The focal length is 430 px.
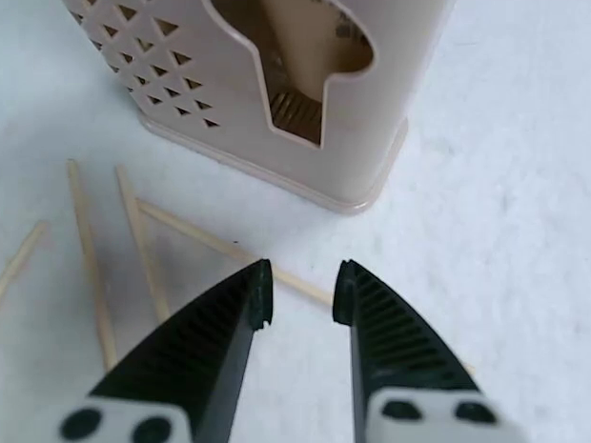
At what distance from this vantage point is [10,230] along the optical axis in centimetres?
22.9

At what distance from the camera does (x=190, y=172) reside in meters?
0.233

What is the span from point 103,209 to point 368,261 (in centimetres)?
14.1

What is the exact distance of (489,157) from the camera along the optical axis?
8.84 inches

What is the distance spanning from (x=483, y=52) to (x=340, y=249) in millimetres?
142

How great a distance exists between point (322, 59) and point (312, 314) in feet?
0.396

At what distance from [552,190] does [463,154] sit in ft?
0.153

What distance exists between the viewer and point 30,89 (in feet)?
0.850

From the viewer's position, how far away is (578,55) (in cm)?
24.0

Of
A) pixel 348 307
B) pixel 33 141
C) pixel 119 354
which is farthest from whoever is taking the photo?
pixel 33 141

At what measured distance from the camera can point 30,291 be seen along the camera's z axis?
0.218 meters

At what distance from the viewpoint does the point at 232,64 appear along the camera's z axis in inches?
5.71

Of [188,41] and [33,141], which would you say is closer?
[188,41]

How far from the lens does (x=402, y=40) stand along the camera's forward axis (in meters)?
0.107

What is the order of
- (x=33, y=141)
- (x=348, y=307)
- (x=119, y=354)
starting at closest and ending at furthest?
(x=348, y=307), (x=119, y=354), (x=33, y=141)

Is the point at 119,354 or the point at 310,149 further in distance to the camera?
the point at 119,354

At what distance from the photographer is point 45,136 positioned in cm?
24.7

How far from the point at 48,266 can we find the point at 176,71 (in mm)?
125

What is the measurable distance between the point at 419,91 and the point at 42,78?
0.222 metres

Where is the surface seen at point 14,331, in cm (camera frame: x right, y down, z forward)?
(-13.7, 5.4, 21.2)

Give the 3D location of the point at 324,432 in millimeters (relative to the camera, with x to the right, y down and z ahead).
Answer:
(13, 93, 189)

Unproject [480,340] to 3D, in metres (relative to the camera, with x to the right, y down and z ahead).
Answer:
(0.085, 0.055, 0.197)

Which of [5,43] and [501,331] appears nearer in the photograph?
[501,331]
